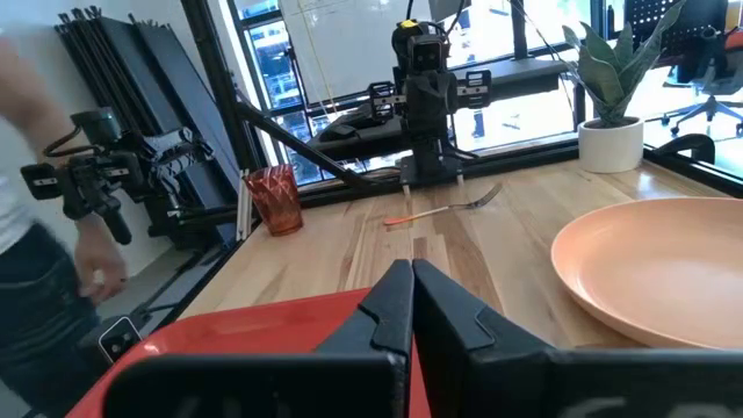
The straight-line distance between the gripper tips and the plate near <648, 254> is 41 cm.
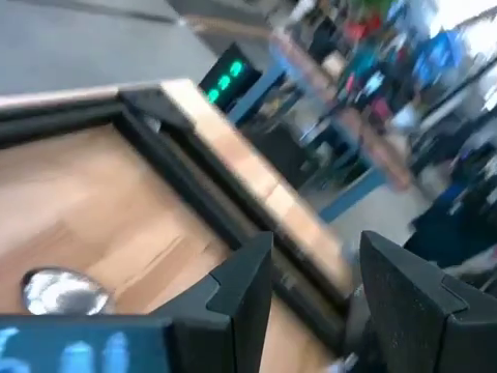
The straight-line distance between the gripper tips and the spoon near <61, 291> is 17 cm.
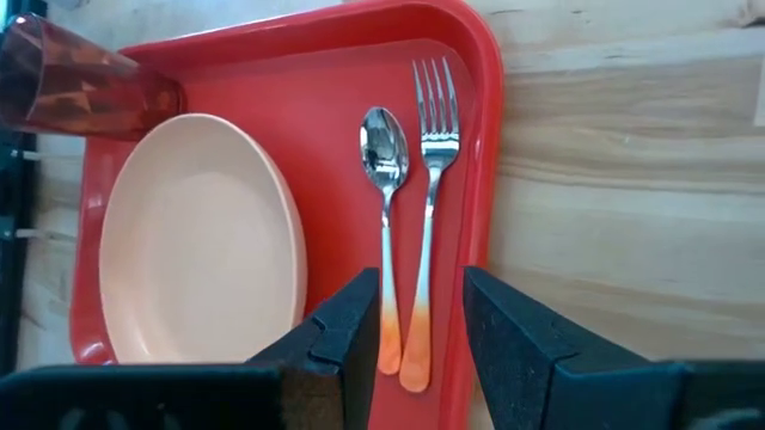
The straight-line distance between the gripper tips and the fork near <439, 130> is 16 cm.
